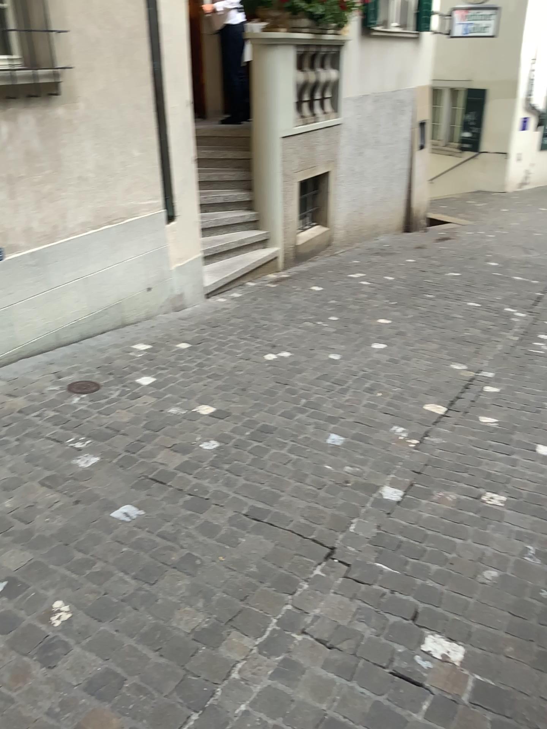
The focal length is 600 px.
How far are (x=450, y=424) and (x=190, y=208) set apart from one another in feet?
8.86

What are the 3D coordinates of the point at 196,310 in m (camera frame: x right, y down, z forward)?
(-0.61, -0.37, 4.88)

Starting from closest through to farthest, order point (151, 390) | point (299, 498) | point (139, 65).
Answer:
point (299, 498)
point (151, 390)
point (139, 65)

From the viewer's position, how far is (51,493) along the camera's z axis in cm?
245

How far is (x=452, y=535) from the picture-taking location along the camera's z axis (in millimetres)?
2395

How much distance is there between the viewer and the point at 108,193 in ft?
13.3

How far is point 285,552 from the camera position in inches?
88.7

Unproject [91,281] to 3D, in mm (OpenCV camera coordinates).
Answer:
(-1229, -506, 4090)

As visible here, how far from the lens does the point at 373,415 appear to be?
339 cm

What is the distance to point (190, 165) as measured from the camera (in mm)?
4781

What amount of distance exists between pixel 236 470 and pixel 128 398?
3.00ft

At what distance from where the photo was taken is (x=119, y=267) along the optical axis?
4293mm

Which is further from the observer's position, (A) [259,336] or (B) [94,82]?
(A) [259,336]

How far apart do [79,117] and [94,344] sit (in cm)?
143

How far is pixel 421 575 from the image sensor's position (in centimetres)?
216

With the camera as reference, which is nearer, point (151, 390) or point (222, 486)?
point (222, 486)

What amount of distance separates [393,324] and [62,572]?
3.51 meters

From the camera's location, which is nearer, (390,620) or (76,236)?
(390,620)

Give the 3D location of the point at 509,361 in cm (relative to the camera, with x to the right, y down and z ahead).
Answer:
(173, 4, 439)

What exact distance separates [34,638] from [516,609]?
154 centimetres

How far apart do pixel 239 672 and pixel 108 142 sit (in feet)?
11.0

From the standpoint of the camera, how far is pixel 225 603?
6.51 ft

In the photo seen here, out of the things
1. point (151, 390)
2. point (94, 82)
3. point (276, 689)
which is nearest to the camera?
point (276, 689)
